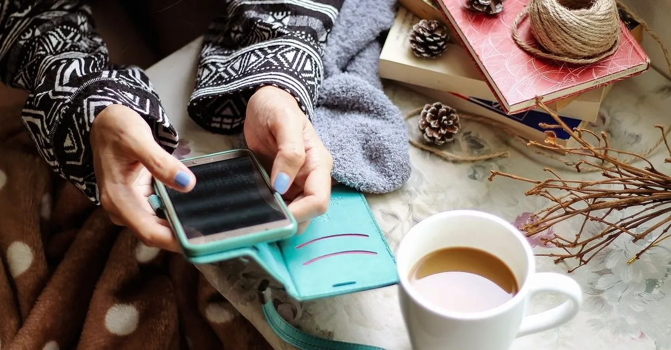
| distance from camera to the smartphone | 22 in |
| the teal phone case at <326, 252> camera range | 22 in |
